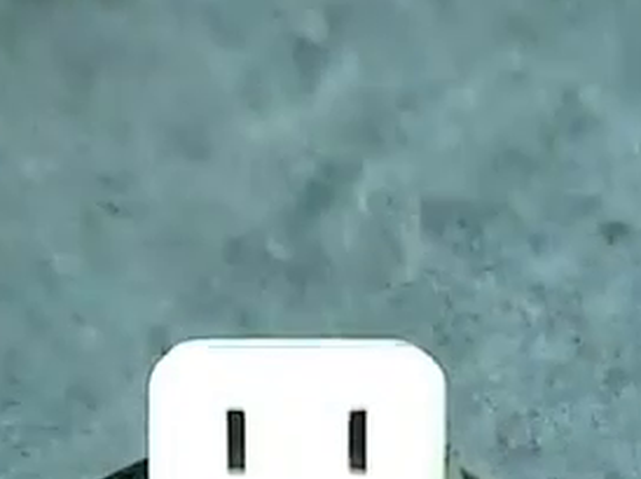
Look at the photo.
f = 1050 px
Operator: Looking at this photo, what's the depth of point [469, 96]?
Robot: 22 centimeters, roughly.
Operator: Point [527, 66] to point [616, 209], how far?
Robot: Best guess: 3 centimeters.
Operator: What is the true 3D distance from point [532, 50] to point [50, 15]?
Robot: About 10 centimeters.
